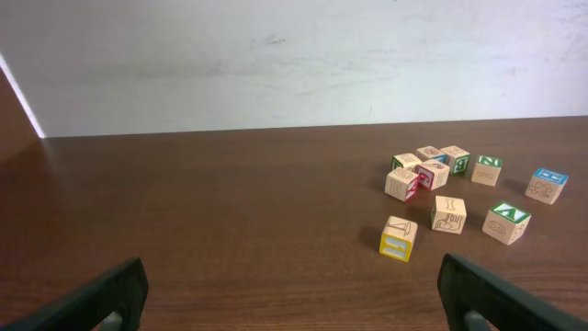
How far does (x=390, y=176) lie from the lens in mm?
398

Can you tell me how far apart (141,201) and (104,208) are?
0.05 metres

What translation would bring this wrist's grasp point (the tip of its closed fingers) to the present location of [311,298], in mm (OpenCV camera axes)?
(17, 90, 185)

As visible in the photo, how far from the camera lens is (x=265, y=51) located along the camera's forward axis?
557 millimetres

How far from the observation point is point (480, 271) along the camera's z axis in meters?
0.08

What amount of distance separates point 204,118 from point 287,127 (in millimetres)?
174

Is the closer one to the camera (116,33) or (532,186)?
(532,186)

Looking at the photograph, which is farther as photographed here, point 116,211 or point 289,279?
point 116,211

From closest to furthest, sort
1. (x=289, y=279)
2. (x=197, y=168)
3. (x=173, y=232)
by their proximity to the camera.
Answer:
(x=289, y=279)
(x=173, y=232)
(x=197, y=168)

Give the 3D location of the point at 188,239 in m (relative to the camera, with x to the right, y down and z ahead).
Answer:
(-0.126, 0.087, 0.356)

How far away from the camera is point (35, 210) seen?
0.42m

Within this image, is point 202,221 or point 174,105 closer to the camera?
point 202,221

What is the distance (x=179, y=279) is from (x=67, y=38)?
1.718ft

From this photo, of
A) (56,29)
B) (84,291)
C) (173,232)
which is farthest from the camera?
(56,29)

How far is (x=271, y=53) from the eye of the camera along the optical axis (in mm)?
559

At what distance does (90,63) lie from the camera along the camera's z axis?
1.866 feet

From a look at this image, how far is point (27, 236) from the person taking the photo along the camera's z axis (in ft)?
1.22

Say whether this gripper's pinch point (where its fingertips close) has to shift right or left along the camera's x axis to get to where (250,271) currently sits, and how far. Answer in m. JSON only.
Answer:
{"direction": "left", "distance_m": 0.045}

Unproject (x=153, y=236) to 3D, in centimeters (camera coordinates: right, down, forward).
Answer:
(-17.1, 8.6, 36.2)

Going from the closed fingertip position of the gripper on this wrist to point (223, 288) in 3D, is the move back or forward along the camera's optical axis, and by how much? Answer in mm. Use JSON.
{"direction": "forward", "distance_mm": 199}

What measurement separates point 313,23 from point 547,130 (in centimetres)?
49.4

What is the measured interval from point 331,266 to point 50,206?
41.0 cm

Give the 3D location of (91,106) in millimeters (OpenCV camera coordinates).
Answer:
(-420, -125, 612)

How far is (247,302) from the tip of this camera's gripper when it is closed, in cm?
21.1

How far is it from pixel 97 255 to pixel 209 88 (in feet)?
1.20

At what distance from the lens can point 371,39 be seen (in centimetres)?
54.6

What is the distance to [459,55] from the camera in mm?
559
